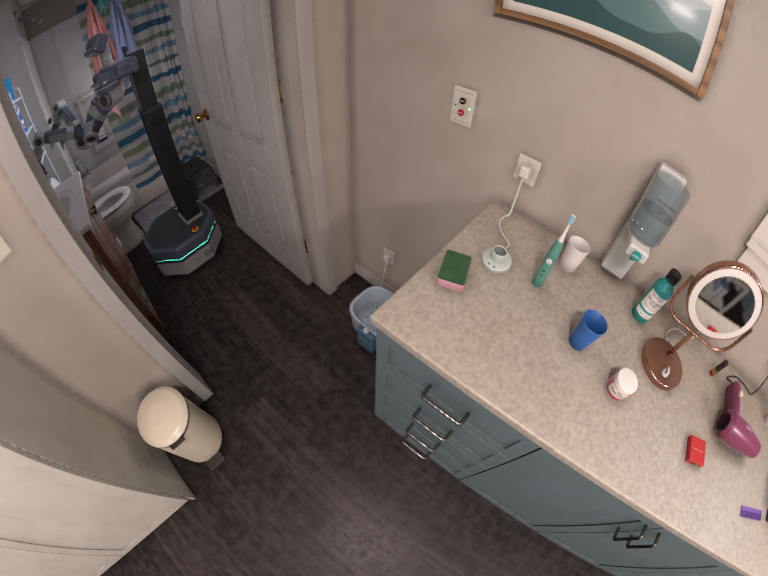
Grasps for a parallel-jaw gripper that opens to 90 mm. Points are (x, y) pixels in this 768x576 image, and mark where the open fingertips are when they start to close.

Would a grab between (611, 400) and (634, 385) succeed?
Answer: Yes

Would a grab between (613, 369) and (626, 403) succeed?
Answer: Yes

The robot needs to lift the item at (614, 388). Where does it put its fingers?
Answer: [[611, 371], [628, 400]]

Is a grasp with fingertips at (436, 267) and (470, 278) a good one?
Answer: Yes

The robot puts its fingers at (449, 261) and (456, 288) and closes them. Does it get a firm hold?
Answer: No

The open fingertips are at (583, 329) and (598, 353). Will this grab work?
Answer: No

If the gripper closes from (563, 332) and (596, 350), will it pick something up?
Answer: No

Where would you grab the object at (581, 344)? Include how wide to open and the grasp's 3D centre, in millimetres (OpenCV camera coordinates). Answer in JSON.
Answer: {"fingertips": [[569, 325], [600, 345]], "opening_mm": 89, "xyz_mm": [434, 103, 602]}

